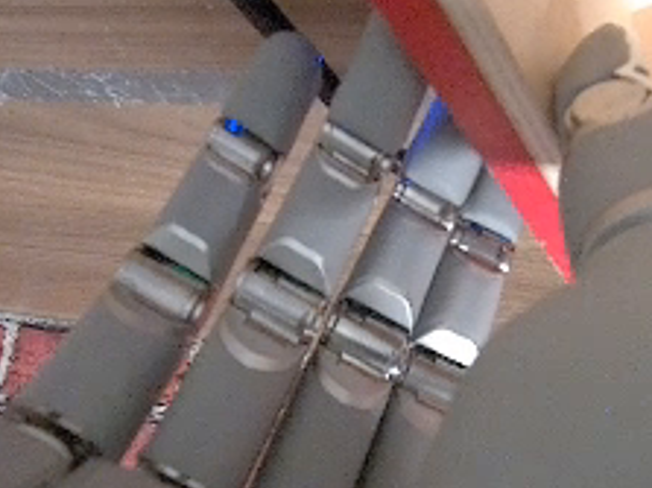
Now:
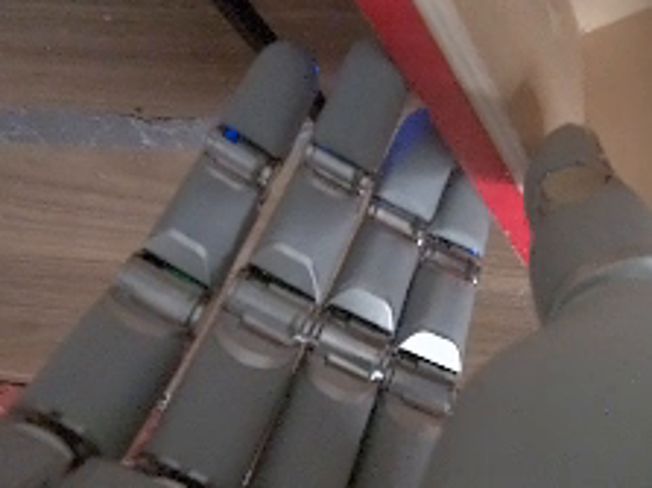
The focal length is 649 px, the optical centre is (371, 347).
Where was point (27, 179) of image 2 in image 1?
[184, 141]
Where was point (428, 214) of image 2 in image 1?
moved
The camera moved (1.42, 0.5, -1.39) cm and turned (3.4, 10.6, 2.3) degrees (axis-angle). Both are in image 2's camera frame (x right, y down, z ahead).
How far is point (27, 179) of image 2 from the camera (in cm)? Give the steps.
Same point in image 1: (184, 141)
Lens distortion: small, but non-square pixels can throw off triangulation
Depth ≈ 30.8 cm
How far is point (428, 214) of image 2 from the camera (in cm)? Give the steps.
Same point in image 1: it moved, so can't triangulate
Depth ≈ 12.5 cm
